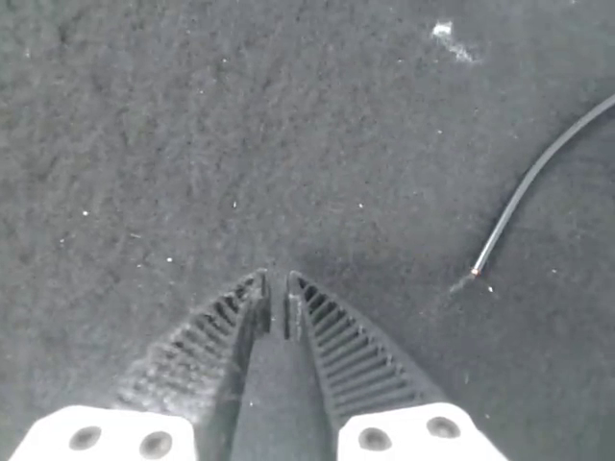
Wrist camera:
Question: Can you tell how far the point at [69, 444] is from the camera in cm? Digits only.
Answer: 7.0

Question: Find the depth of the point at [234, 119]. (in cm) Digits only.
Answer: 13.9

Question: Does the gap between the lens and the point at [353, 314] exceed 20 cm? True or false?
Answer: false

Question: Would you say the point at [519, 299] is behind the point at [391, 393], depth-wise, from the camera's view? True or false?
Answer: true

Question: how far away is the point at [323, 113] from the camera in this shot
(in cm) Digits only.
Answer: 13.8

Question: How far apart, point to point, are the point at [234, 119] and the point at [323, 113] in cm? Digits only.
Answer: 2.8

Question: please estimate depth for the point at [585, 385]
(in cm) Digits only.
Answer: 12.9

